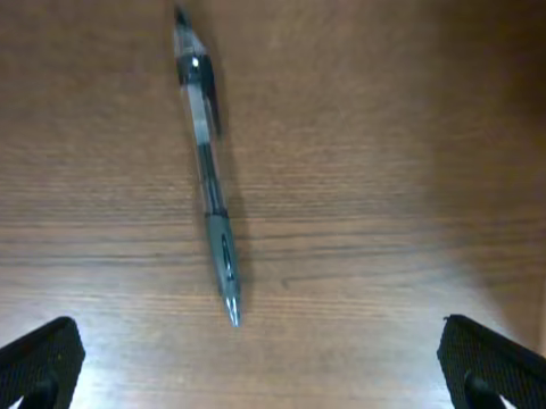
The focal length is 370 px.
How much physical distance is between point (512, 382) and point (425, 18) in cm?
14.5

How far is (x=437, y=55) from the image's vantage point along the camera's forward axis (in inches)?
6.31

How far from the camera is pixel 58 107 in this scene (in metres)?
0.169

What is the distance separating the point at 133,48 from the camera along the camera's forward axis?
0.163 m

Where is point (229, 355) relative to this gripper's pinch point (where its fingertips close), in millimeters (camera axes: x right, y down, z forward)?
(-20, 43, 94)

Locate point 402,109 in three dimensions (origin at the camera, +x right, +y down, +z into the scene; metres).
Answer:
(0.057, -0.042, 0.165)

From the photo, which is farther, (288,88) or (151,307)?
(151,307)

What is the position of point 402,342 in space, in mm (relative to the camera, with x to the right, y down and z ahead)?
(64, 69, 185)

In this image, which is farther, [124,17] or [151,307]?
[151,307]

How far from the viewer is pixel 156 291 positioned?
18.4cm

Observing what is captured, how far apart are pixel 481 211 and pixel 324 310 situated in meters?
0.087

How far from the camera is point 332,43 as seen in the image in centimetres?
16.1

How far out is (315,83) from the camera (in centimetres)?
16.4

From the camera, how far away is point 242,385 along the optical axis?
0.192m

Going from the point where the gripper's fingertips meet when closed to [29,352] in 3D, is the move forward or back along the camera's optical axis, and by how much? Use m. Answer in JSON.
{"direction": "back", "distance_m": 0.022}

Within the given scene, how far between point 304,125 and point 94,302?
137mm

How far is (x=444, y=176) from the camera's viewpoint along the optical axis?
17.0 centimetres

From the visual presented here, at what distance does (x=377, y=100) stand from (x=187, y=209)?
0.329 ft

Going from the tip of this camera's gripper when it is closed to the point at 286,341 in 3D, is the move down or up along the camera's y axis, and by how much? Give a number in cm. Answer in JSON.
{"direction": "down", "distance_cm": 3.5}

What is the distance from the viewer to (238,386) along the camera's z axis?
0.192 meters

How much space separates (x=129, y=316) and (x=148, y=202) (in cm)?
6.1

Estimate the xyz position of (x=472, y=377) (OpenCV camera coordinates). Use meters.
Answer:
(0.045, 0.039, 0.083)

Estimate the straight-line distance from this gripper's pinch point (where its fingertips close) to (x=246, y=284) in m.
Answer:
0.087

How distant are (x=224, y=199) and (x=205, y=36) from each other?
0.073m
